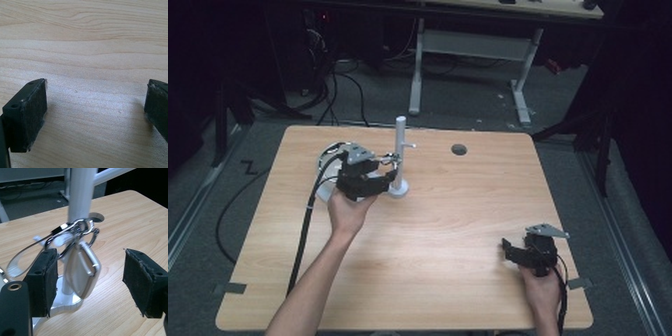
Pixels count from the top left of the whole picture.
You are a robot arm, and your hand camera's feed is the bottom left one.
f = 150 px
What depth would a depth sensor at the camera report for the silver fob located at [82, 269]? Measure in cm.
14.4 centimetres
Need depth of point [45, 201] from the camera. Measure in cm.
166.4 centimetres
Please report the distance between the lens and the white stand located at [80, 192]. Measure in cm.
12.2 centimetres
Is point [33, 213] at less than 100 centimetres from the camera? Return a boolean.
false
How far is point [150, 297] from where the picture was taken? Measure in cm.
7.4 centimetres
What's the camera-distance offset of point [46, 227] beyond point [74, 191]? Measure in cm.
24.5 centimetres
